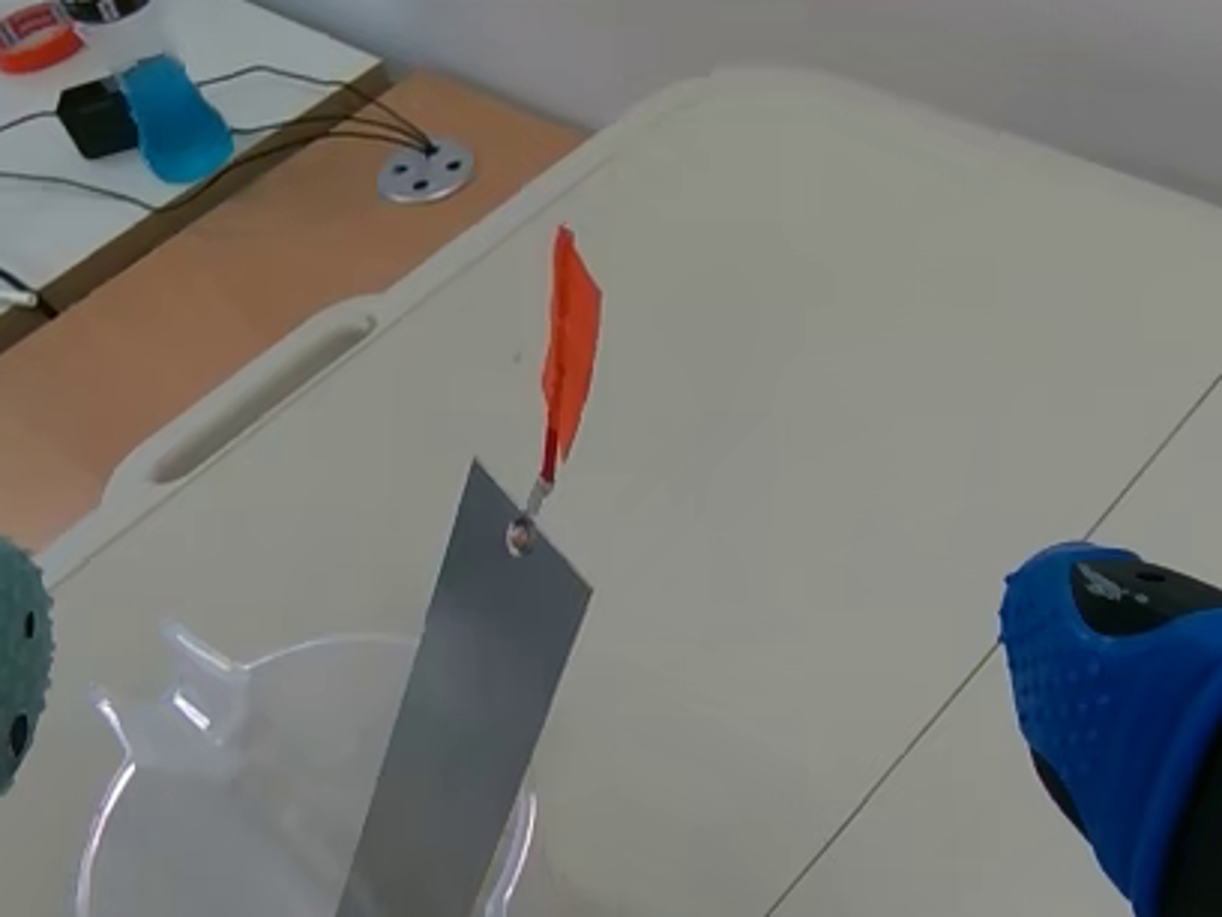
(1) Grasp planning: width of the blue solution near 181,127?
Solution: Measured across, the blue solution near 181,127 comes to 6.0 centimeters.
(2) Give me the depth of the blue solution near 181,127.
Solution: Relative to the camera, the blue solution near 181,127 sits at a depth of 90.1 centimeters.
